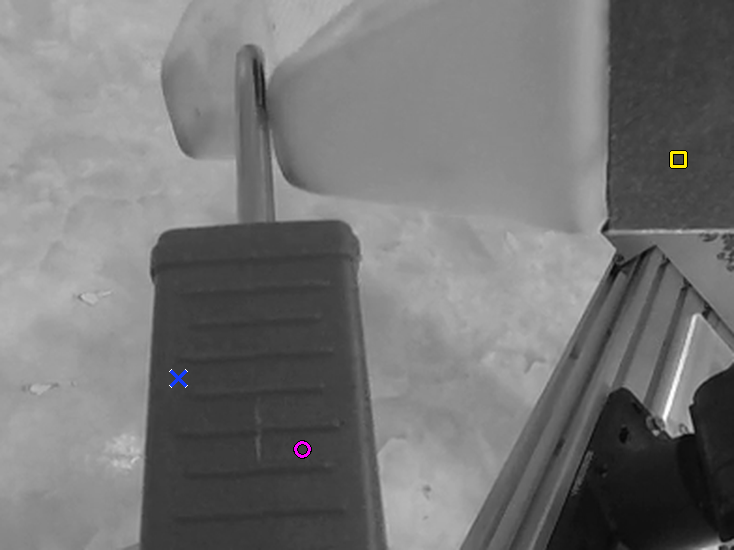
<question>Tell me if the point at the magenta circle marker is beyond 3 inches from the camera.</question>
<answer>no</answer>
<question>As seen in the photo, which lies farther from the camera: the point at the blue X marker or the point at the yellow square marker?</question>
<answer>My answer is the point at the yellow square marker.</answer>
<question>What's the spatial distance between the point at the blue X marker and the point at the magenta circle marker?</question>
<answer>About 0.5 inches.</answer>
